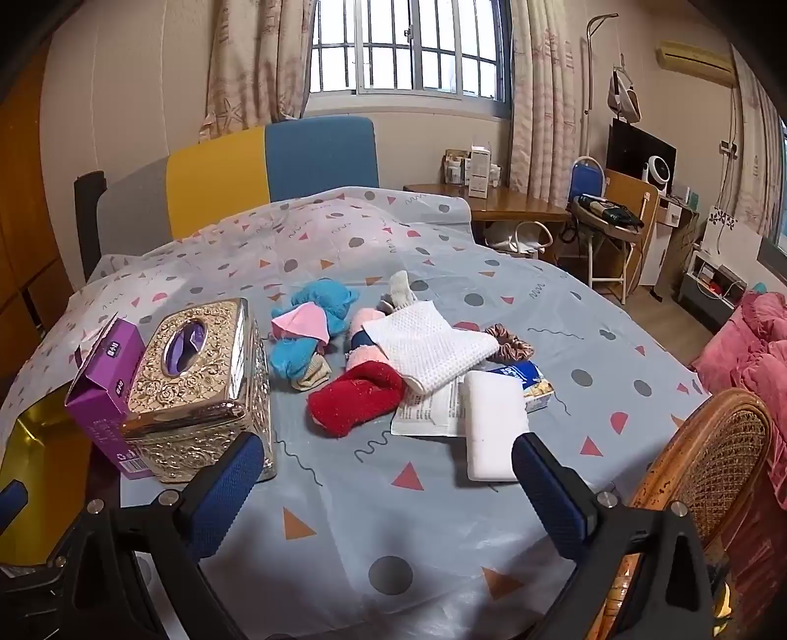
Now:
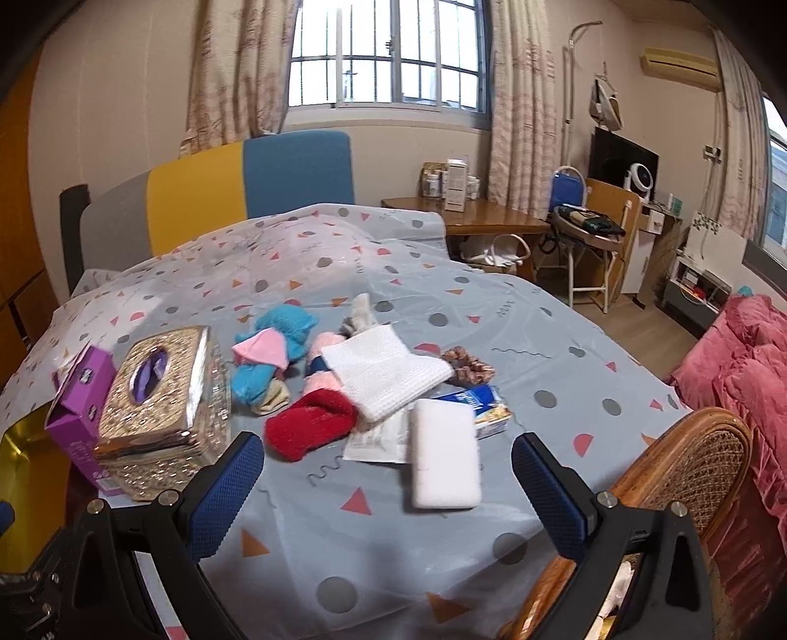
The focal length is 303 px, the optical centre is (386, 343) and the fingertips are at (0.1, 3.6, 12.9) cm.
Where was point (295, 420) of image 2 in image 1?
[342, 393]
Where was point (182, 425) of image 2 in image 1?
[226, 396]
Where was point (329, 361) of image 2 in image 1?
[372, 335]
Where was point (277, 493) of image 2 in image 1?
[323, 470]
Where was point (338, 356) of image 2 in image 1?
[381, 331]
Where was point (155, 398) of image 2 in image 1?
[192, 369]
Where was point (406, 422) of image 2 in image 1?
[456, 395]
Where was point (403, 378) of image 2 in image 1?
[450, 351]
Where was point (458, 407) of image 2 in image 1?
[507, 380]
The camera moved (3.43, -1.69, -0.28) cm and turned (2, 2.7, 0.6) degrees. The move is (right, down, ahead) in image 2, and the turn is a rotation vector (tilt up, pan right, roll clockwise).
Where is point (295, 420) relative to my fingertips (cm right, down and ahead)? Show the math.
Same point in image 1: (342, 393)
Lens distortion: too large to triangulate
Depth ≈ 27.1 cm
Right of the camera ≈ -8.6 cm
Down from the camera ≈ 7.2 cm
From the fingertips = (right, down, depth) - fingertips = (-8.6, 7.2, 27.1) - (0.1, 3.6, 12.9) = (-8.7, 3.6, 14.2) cm
If I closed now, would that point be between the fingertips? no
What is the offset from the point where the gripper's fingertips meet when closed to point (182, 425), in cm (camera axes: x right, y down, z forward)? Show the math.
Same point in image 1: (226, 396)
Lens distortion: too large to triangulate
Depth ≈ 18.6 cm
Right of the camera ≈ -15.6 cm
Down from the camera ≈ 6.2 cm
From the fingertips = (right, down, depth) - fingertips = (-15.6, 6.2, 18.6) - (0.1, 3.6, 12.9) = (-15.7, 2.6, 5.7) cm
If I closed now, would that point be between the fingertips? no
